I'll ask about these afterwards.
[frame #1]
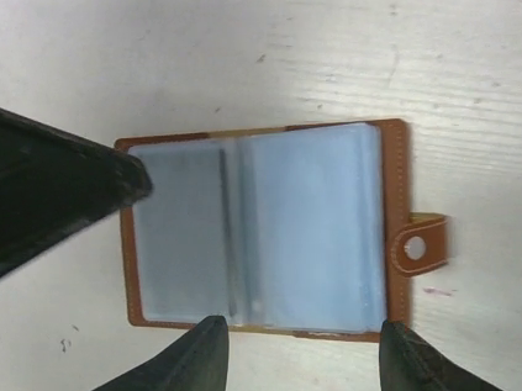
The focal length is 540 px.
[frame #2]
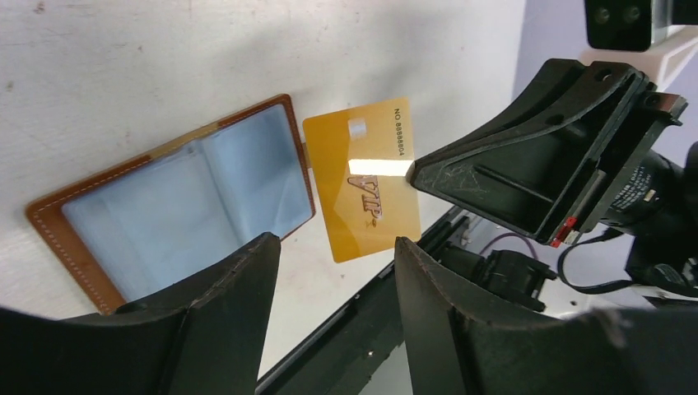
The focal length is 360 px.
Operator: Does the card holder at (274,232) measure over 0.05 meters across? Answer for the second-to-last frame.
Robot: yes
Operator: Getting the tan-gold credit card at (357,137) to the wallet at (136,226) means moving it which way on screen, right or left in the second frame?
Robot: left
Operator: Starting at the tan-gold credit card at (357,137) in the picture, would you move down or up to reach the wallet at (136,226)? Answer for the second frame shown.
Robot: down
